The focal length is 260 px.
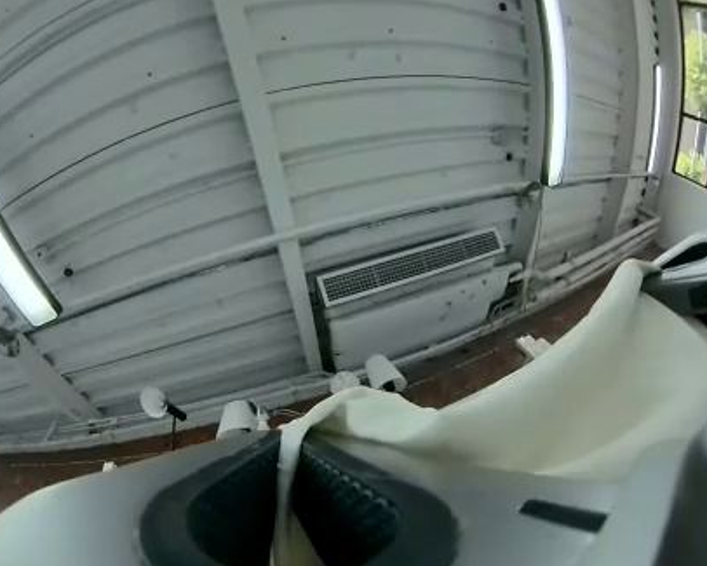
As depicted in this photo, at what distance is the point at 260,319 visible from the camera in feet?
5.306

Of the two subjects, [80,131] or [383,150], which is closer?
[80,131]

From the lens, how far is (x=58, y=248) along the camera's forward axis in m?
0.843

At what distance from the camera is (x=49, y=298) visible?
0.658 metres

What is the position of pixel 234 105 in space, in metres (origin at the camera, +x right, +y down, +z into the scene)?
(-0.489, -0.821, 0.990)

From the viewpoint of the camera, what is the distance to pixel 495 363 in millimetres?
1842

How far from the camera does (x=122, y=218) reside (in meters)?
0.972

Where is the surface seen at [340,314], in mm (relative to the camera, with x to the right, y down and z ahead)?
(-71, 177, 1495)

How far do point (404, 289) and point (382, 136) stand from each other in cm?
86.2

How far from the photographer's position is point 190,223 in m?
1.149

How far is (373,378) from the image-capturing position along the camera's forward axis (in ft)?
3.719

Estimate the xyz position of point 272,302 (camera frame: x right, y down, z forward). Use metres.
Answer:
(-0.502, 0.118, 1.587)

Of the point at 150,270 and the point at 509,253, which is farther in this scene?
the point at 509,253

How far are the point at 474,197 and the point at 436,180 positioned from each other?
12.92 inches

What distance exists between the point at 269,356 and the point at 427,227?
1.425m

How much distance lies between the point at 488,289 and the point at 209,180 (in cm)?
184.2

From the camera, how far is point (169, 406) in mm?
951

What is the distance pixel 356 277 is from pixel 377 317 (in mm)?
281

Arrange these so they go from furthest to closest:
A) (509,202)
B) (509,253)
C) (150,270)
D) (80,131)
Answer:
1. (509,253)
2. (509,202)
3. (150,270)
4. (80,131)

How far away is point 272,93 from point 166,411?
61.67 inches

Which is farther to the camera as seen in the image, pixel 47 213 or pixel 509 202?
pixel 509 202

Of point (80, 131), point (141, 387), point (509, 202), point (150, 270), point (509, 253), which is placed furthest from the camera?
point (509, 253)

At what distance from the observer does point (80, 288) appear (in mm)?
989
